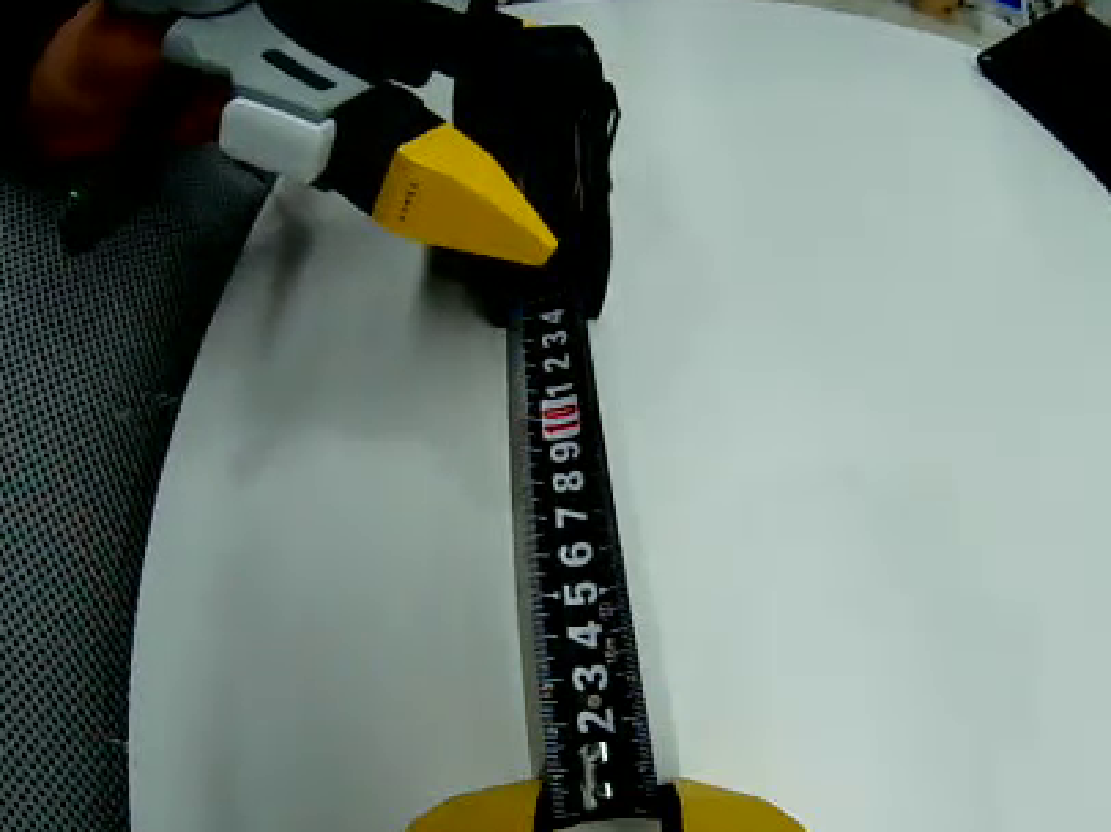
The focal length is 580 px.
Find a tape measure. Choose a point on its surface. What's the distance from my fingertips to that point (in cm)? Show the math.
Where the fingertips would meet: pixel (626, 757), depth ≈ 12.5 cm
Tape measure: pixel (581, 647), depth ≈ 11.9 cm
Ahead = object depth - fingertip depth = 11.9 - 12.5 = -0.6 cm
Right of the fingertips ≈ -1.0 cm
Down from the fingertips ≈ -2.9 cm
Total distance = √(ahead² + right² + down²) = √((-0.6)² + (-1.0)² + (-2.9)²) = 3.1 cm
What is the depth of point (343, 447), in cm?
16.8
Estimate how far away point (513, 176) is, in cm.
15.7
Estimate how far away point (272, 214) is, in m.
0.232
